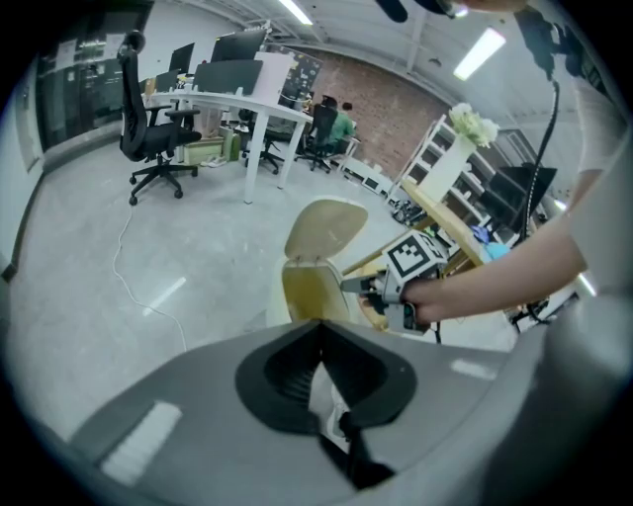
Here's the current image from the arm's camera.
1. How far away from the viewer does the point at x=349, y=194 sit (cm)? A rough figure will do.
About 225 centimeters from the camera.
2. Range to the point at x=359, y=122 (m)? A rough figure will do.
About 2.65 meters.
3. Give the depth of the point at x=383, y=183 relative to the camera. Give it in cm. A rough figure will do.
It's roughly 313 centimeters from the lens.
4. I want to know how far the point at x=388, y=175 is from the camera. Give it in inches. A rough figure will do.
121 inches.
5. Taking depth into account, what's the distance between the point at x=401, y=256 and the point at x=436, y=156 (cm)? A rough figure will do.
About 369 centimeters apart.
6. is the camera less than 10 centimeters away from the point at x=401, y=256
No
